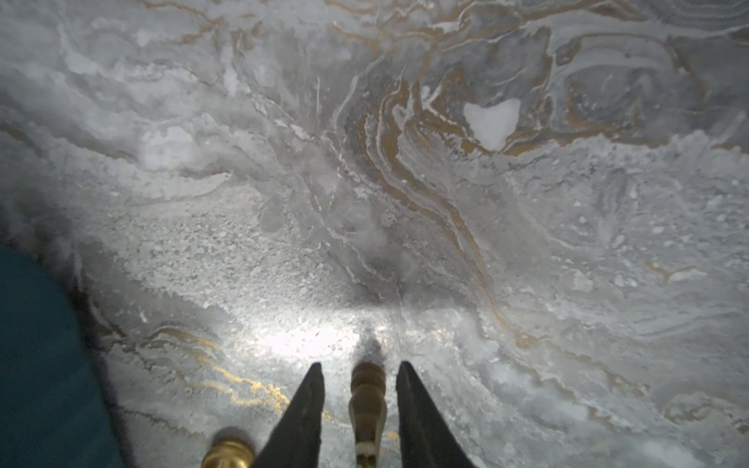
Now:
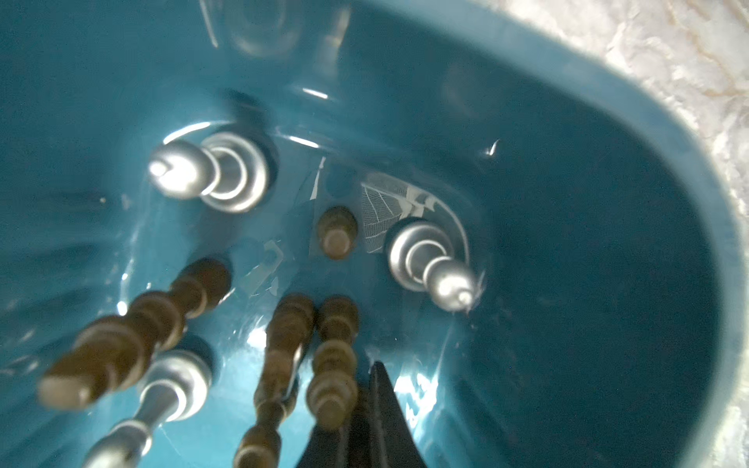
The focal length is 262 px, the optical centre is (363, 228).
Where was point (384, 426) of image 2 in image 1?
on the gripper
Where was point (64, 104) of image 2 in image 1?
out of view
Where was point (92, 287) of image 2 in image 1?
out of view
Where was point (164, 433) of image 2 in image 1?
out of view
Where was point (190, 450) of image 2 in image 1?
out of view
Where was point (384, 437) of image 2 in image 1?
on the gripper
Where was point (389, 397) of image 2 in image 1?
on the gripper
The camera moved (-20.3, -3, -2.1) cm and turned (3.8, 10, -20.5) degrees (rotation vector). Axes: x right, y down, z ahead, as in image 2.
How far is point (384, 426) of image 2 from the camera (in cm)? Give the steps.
Same point in image 1: it moves with the camera, so can't triangulate
Estimated depth: about 6.6 cm
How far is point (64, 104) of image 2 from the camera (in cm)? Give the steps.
Same point in image 1: out of view, so can't triangulate
Estimated depth: about 6.3 cm
